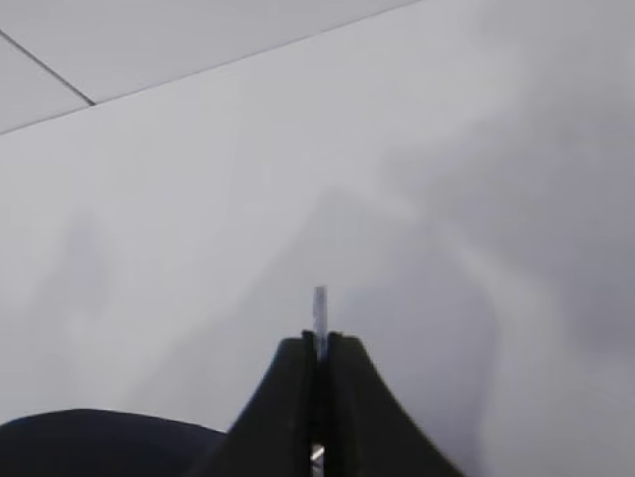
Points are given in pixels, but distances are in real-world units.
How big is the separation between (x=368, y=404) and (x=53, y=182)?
58.8cm

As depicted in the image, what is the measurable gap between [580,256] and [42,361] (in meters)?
0.400

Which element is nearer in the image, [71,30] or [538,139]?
[538,139]

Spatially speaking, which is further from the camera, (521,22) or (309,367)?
(521,22)

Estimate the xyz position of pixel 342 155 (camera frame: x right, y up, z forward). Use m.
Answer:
(0.017, 0.057, 0.439)

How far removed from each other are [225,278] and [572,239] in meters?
0.227

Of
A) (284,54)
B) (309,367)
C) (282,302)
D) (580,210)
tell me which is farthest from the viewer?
(284,54)

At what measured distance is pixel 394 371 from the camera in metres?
0.345

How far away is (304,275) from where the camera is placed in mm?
409

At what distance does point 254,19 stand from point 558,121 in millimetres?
258

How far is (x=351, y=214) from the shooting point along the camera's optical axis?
1.349ft

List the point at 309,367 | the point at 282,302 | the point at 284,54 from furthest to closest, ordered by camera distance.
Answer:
the point at 284,54 → the point at 282,302 → the point at 309,367

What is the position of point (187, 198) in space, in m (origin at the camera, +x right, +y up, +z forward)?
(-0.101, 0.031, 0.504)

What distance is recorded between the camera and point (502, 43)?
411 millimetres

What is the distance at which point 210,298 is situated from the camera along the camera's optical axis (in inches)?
17.46

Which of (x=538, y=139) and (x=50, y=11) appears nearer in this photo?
(x=538, y=139)

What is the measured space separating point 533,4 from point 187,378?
0.328m

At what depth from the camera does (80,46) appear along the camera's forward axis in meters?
0.566

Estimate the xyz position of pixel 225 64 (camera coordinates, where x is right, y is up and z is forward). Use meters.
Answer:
(-0.079, 0.149, 0.556)

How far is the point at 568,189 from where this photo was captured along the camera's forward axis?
34.2 centimetres

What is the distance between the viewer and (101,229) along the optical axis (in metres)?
0.543

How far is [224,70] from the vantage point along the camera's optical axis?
0.553 meters

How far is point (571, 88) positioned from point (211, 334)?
0.269 meters
